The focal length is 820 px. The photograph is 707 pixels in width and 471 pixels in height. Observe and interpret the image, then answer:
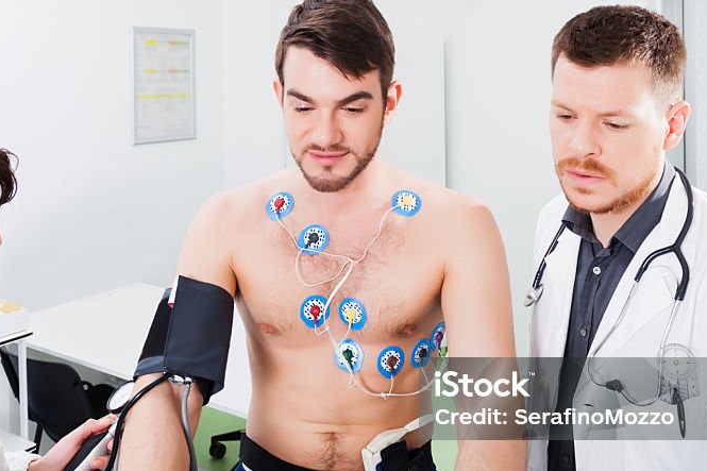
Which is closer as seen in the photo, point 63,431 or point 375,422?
point 375,422

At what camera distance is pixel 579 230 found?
1440 mm

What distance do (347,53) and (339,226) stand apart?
0.32 meters

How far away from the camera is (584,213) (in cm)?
145

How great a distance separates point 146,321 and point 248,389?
39.4 inches

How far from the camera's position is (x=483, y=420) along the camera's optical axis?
1.27 metres

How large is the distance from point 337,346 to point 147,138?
3.06 m

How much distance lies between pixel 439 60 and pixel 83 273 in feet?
6.57

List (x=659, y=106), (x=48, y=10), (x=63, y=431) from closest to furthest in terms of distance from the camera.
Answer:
(x=659, y=106) → (x=63, y=431) → (x=48, y=10)

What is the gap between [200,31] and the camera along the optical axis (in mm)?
4562

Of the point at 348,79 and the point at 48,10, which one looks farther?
the point at 48,10

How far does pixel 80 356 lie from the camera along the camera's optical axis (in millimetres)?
3019

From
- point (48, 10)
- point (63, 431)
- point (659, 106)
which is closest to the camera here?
point (659, 106)

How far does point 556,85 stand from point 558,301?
14.6 inches

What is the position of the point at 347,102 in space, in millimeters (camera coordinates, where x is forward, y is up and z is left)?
(1350, 215, 11)

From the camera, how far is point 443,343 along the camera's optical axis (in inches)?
61.9

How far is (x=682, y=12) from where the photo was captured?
3.37 m

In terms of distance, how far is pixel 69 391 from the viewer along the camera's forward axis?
283 centimetres

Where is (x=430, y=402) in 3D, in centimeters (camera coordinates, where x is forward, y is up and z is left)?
(156, -32, -15)

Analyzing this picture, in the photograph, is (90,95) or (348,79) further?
(90,95)

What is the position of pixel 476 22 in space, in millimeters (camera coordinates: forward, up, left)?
(3889, 980, -567)

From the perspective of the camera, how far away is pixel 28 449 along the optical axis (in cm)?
281

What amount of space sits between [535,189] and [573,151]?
2.59m
